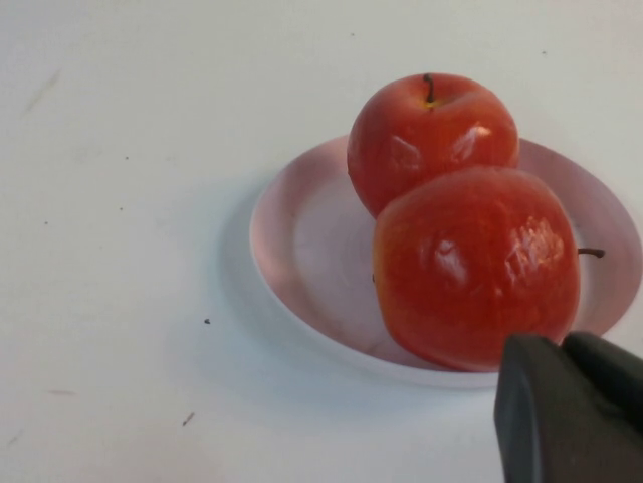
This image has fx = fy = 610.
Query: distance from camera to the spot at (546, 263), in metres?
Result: Looks like 0.204 metres.
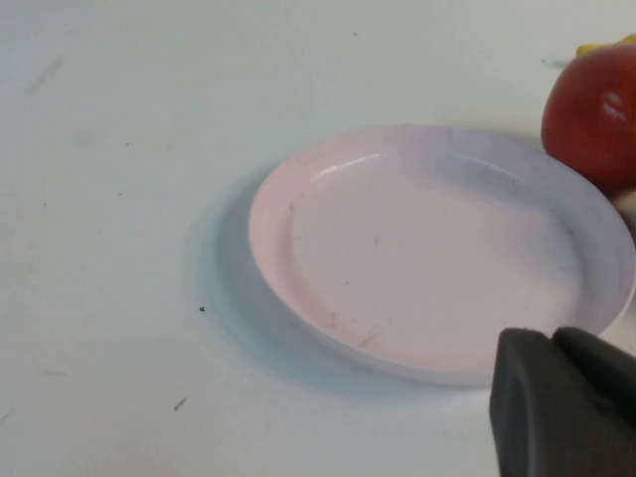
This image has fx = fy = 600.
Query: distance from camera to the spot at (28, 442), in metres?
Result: Looks like 0.230 metres.
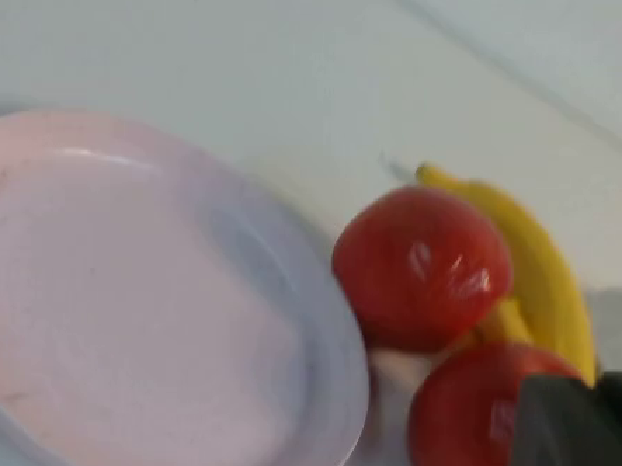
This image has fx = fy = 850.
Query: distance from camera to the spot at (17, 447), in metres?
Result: Looks like 0.244 metres.
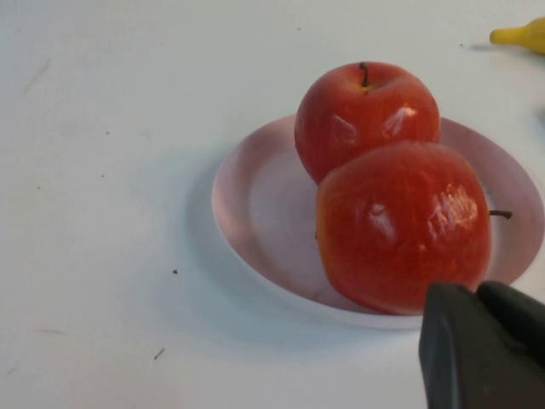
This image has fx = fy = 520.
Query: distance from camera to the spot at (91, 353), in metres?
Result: Looks like 0.246 metres.
